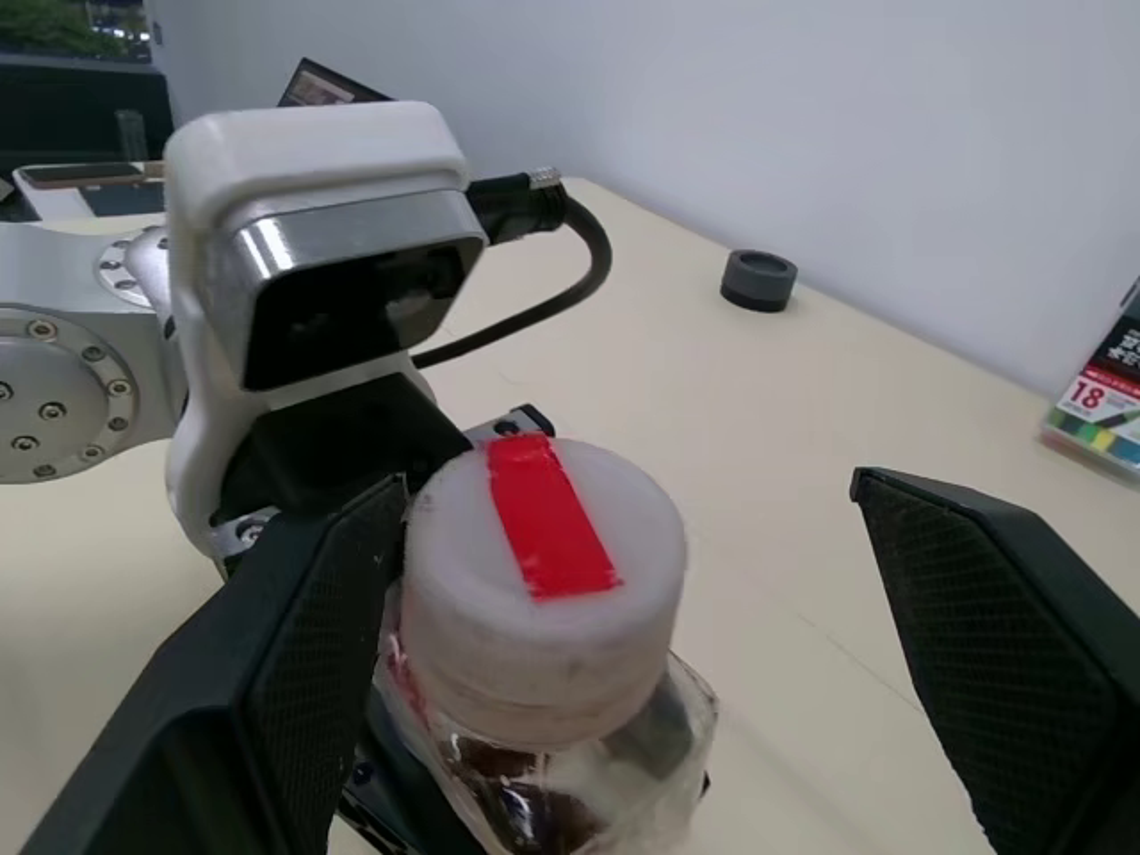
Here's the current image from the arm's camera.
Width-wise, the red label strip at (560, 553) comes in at 1.2 centimetres.
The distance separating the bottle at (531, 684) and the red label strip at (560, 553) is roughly 1.7 centimetres.
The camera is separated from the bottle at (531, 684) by 9.2 centimetres.
